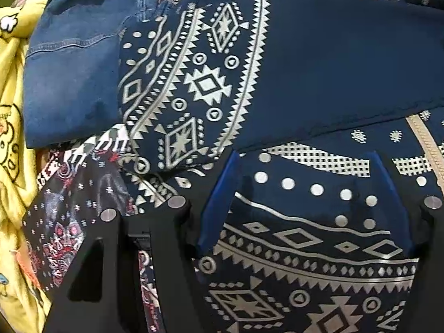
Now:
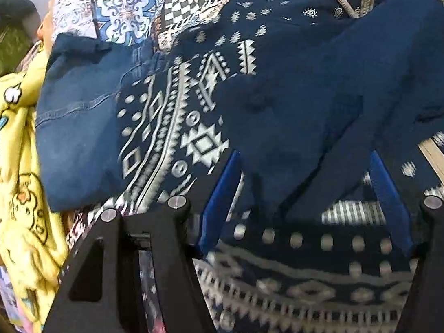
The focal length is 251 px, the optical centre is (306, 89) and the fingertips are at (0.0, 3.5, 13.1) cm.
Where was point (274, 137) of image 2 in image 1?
[281, 86]
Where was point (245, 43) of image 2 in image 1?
out of view
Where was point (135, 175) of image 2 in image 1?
[133, 104]
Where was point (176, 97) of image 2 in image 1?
[185, 38]
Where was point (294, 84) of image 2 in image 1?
[303, 42]
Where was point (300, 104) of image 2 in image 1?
[306, 59]
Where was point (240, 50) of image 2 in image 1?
[256, 3]
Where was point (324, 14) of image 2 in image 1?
out of view
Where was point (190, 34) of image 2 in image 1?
out of view
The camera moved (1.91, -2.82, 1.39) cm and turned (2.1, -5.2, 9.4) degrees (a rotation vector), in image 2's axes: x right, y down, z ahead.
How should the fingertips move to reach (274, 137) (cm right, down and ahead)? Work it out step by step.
In image 1: (281, 86)
Lens distortion: small
Without the rotation = (281, 86) rotated by (-2.1, 5.2, -9.4) degrees = (304, 97)
Disparity in y = 97 - 137 = -40 px
Pixels from centre = 97 - 89 = 8 px
Depth = (focal length * move down - pixels from centre * move ahead) / disparity = (251 * (-2.82) - 8 * 1.39) / (-40) = (-707.82 - 11.12) / (-40) = -718.94 / (-40) = 18.0 cm
Right of the camera = (x - centre x) * depth / focal length = (274 - 306) * 18.0 / 251 = -2.3 cm
Down from the camera = (y - centre y) * depth / focal length = (137 - 89) * 18.0 / 251 = 3.4 cm
Offset = (right, down, depth) - fingertips = (-2.3, 3.4, 18.0) - (0.0, 3.5, 13.1) = (-2.3, -0.1, 4.9) cm
Would closing now pinch that exact spot? no
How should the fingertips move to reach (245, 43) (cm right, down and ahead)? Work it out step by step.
In image 1: out of view, so can't triangulate
Depth by eye: about 20.7 cm
Right of the camera: about -5.2 cm
Down from the camera: about -3.9 cm
Offset = (right, down, depth) - fingertips = (-5.2, -3.9, 20.7) - (0.0, 3.5, 13.1) = (-5.2, -7.4, 7.6) cm
Would closing now pinch that exact spot? no
